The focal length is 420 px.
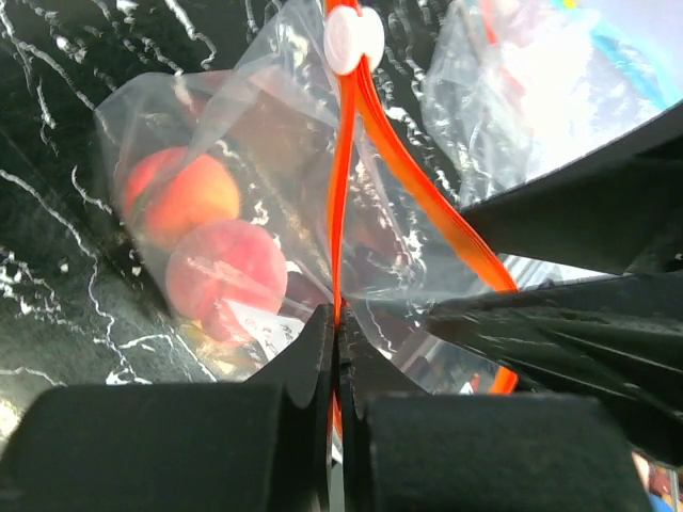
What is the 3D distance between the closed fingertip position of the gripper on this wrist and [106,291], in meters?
0.252

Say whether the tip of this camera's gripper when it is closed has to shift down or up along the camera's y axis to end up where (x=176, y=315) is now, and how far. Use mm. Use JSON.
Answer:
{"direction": "down", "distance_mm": 28}

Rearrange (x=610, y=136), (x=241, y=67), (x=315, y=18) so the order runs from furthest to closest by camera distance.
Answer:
(x=610, y=136) > (x=315, y=18) > (x=241, y=67)

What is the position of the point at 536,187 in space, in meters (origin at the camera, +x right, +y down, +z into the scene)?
(0.066, -0.025, 0.140)

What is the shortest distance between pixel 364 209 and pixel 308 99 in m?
0.129

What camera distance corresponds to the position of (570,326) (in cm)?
10.3

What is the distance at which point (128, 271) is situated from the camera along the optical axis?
33.1 centimetres

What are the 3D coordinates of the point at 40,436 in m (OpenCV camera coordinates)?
(-0.023, 0.013, 0.031)

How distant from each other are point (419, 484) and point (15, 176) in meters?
0.355

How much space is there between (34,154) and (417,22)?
419 mm

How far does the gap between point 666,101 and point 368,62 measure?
57.0 centimetres

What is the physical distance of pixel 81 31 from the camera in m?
0.302

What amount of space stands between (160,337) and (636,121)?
616 mm

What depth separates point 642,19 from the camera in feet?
1.557

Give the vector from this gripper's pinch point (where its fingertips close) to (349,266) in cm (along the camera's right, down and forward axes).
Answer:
(0.9, -1.2, 30.8)

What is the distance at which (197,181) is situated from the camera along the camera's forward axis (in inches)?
13.84

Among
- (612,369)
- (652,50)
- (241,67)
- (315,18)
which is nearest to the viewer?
(612,369)

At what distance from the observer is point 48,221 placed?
29.8 centimetres

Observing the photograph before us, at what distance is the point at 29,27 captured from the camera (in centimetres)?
28.5

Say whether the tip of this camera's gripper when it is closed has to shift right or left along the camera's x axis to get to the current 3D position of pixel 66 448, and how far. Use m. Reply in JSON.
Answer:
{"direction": "left", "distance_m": 0.018}

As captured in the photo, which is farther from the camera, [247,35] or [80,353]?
[247,35]

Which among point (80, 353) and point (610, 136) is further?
point (610, 136)

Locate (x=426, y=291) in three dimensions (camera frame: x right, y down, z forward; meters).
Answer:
(0.105, 0.040, 0.527)

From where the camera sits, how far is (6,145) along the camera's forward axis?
0.926 feet

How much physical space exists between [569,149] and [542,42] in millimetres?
136

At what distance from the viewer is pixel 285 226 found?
15.97 inches

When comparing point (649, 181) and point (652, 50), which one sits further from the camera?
point (652, 50)
